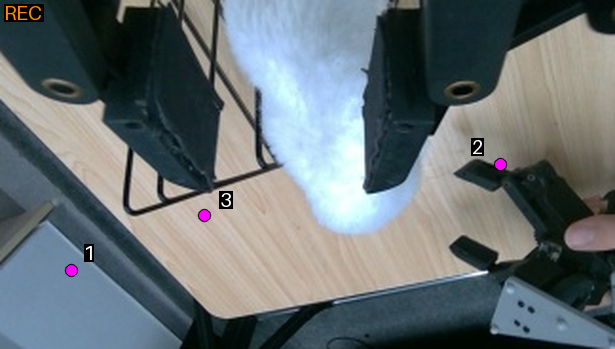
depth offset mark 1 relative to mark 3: 91cm
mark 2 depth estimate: 38cm
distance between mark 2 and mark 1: 144cm
